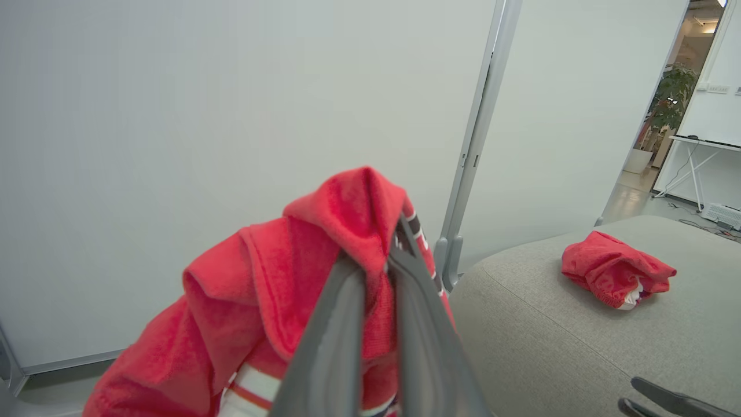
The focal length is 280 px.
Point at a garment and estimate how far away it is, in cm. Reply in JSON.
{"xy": [616, 271], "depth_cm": 41.3}
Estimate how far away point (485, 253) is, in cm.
100.6
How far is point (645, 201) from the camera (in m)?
3.135
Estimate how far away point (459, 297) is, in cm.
57.9
